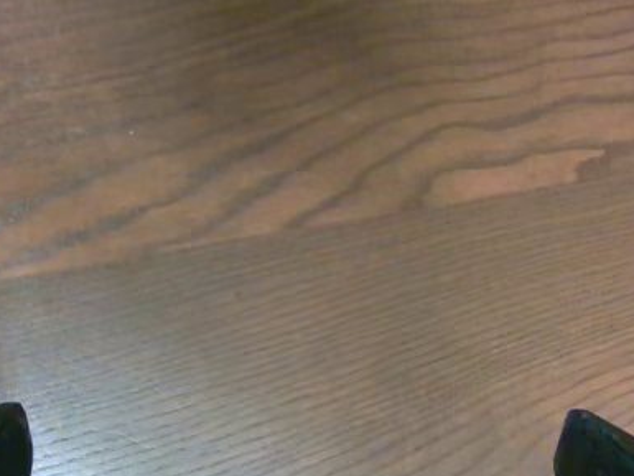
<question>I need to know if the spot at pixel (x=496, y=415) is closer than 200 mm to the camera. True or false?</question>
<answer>False.</answer>
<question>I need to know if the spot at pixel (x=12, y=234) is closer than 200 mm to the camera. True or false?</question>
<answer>False.</answer>
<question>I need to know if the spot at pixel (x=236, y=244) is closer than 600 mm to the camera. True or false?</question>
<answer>True.</answer>
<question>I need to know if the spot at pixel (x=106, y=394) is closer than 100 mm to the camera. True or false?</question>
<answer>False.</answer>
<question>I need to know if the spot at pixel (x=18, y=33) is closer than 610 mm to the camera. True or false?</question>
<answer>True.</answer>
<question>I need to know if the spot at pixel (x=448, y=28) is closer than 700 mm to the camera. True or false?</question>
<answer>True.</answer>
